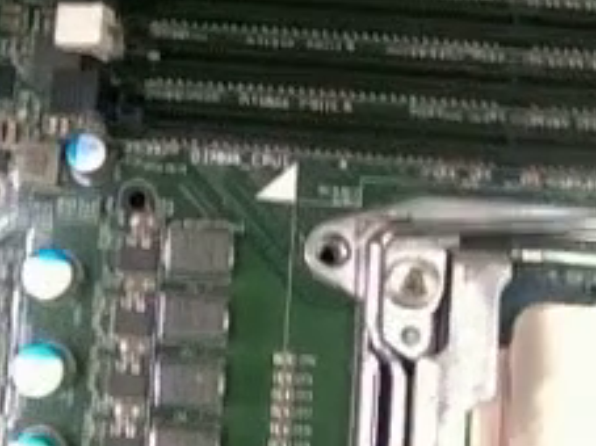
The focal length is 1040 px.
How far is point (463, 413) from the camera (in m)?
0.16
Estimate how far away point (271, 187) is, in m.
0.17
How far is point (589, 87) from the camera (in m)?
0.17
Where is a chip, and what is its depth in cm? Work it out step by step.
Position in the image: (195, 247)
Edges: (164, 250), (234, 250)
Size in the image = 234 - 164 = 70 px
Real size ≈ 1.1 cm
Depth = focal length × real size / size in the image = 1040 × 1.1 / 70 = 16.3 cm
